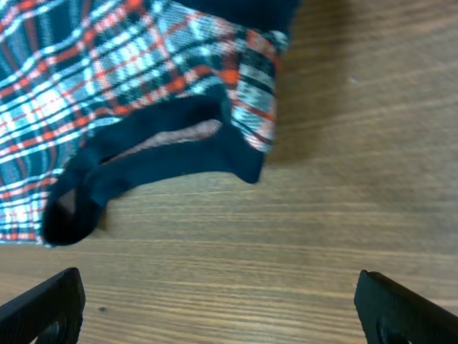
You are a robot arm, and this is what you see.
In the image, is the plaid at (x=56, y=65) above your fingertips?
Yes.
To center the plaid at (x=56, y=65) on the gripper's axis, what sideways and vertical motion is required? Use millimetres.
It's 98 mm left and 53 mm up in the gripper's frame.
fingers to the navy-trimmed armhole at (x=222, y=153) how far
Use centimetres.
7.4 cm from the fingertips.
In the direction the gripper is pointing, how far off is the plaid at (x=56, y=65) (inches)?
4.4 in forward.
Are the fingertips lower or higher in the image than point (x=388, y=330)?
In the image, the fingertips appear higher than point (x=388, y=330).
